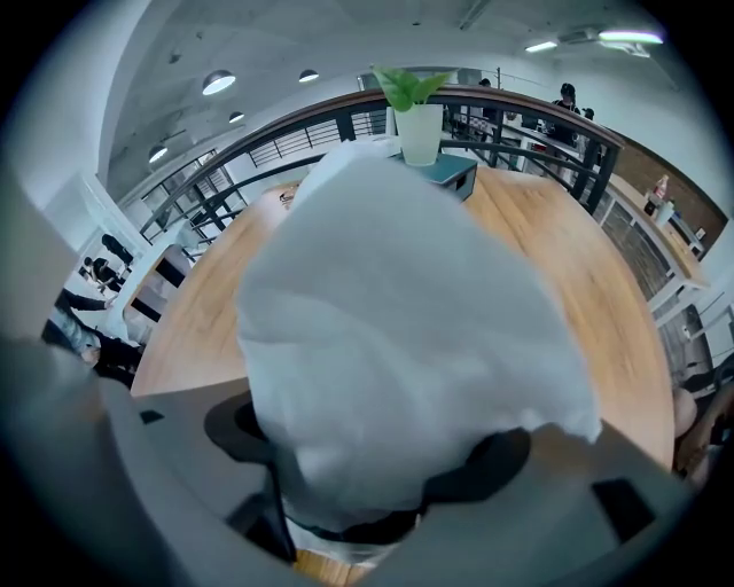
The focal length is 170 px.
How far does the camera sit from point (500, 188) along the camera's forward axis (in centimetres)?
29.8

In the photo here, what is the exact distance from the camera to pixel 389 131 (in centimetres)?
345.7

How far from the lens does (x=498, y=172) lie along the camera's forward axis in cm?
35.0

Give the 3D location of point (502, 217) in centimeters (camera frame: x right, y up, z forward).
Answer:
(23.7, 12.6, 24.0)

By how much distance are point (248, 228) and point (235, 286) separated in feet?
0.68

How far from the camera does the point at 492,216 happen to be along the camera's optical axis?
0.803ft

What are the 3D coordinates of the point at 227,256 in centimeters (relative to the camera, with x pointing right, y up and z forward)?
(-30.8, 7.6, 32.4)

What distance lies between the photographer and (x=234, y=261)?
30.2 cm

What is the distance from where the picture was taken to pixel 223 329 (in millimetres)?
207

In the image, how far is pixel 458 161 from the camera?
0.803ft

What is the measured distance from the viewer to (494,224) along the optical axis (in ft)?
0.76

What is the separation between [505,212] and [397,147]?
0.24m

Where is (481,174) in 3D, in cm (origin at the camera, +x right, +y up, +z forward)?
(29.5, 29.5, 34.6)

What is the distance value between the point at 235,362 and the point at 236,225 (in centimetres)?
42.6

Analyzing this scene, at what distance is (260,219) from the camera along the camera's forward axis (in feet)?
1.28
